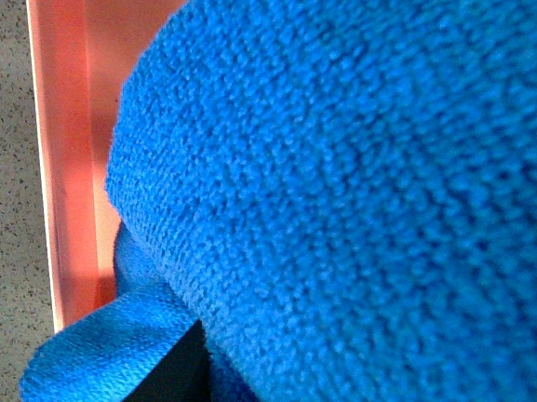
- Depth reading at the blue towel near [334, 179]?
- About 58 mm.
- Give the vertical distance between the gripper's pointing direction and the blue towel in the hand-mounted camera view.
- 47 mm up.
